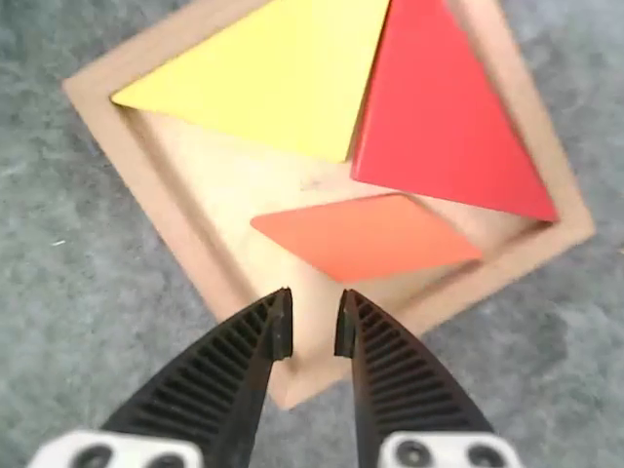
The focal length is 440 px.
Determine whether the square wooden tray near x=146, y=167 is positioned at a distance of less than 200 millimetres from the camera.

Yes.

What's the camera depth reading for the large red triangle near x=438, y=116?

Approximately 133 millimetres.

From the camera's point of view, is the spot at x=569, y=221 more than 350 millimetres away?

No.

